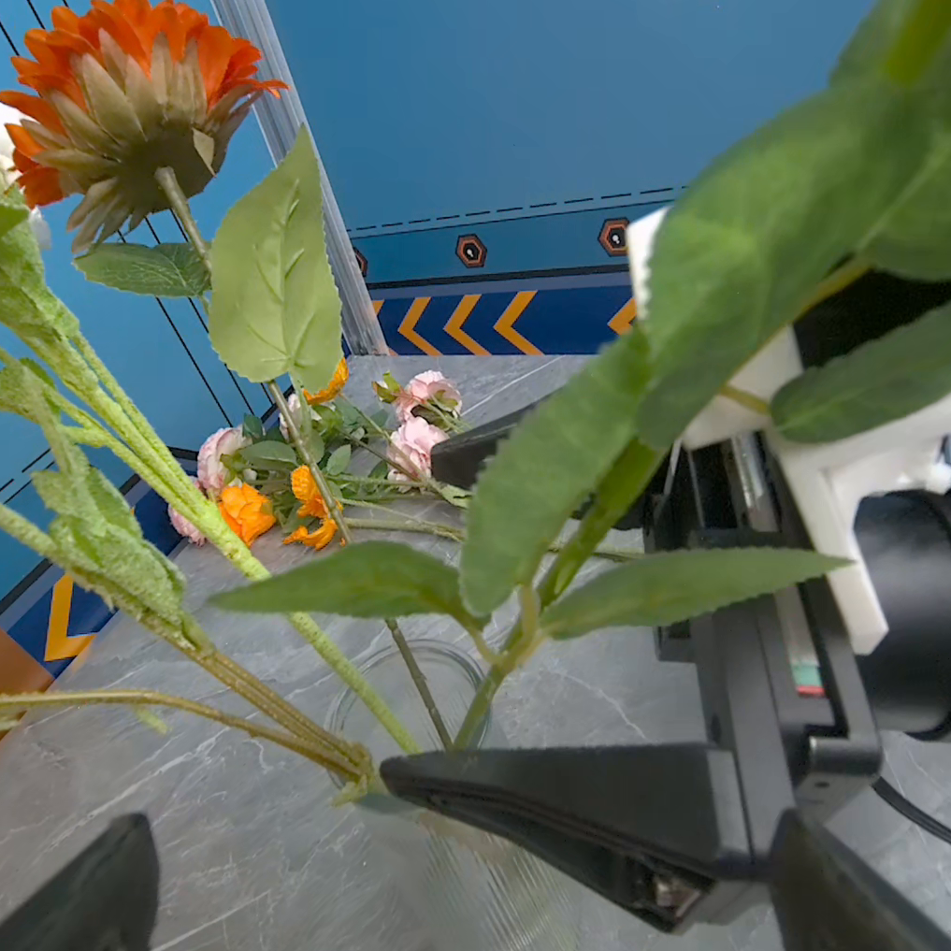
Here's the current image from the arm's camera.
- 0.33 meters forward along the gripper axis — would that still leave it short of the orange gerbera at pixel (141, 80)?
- No.
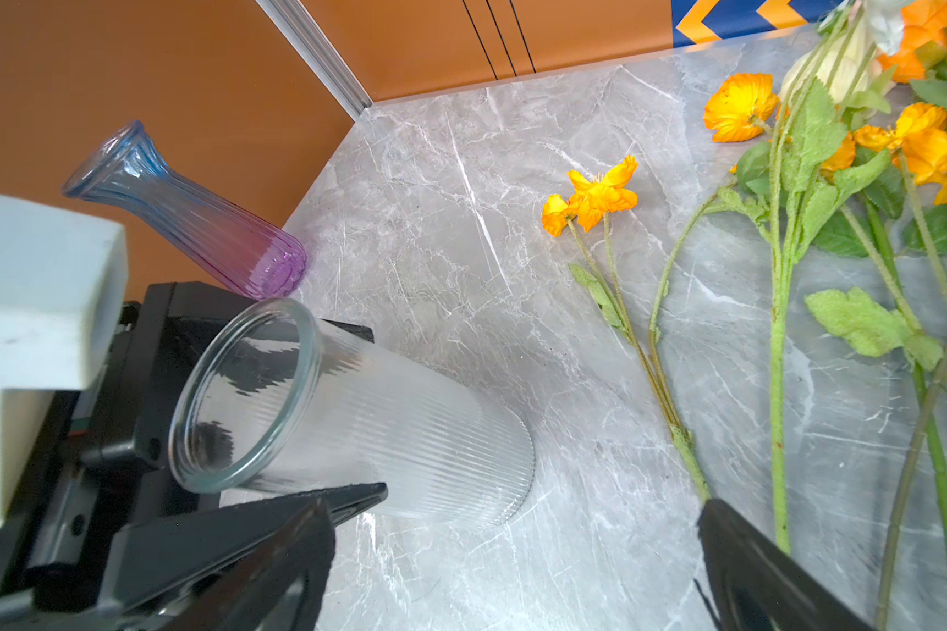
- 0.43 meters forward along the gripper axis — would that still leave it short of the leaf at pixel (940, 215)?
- No.
